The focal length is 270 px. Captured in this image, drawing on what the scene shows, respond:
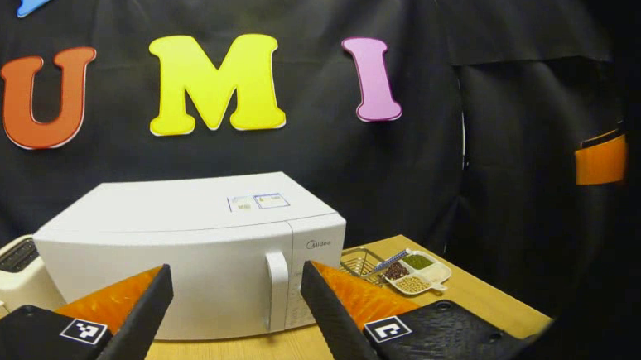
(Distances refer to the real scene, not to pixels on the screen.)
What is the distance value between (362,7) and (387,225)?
811 mm

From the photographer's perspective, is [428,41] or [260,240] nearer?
[260,240]

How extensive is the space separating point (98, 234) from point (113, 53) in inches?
21.17

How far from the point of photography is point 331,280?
0.426 ft

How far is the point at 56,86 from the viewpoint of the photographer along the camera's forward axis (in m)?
0.36

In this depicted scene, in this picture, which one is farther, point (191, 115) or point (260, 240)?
point (191, 115)

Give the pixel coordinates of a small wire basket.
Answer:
(362, 261)

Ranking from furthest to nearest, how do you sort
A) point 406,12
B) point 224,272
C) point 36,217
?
point 406,12, point 36,217, point 224,272

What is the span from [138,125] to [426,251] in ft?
2.63

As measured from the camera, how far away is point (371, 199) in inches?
32.49

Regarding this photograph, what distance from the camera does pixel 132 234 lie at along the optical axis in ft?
0.75

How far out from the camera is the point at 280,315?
334 mm

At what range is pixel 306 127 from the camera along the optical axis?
27.88 inches

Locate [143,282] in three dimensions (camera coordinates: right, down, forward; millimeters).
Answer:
(-83, 63, 102)

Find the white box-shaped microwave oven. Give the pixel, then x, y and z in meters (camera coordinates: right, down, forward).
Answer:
(190, 258), at (-0.135, 0.102, 0.254)

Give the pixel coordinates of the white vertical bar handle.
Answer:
(277, 291)

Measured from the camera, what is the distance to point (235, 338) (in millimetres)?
348

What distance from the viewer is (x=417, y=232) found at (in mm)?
952

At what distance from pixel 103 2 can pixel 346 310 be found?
0.84 metres

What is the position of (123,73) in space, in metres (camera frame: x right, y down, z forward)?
(-0.455, -0.291, 0.453)

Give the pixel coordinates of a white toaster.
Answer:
[12, 270]
